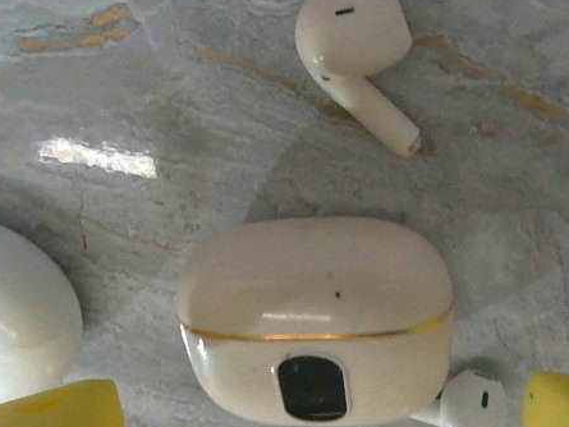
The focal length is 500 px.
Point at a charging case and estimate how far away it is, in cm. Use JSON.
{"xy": [315, 313], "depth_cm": 8.8}
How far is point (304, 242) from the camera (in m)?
0.091
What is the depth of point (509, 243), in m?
0.102
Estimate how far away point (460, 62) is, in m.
0.086
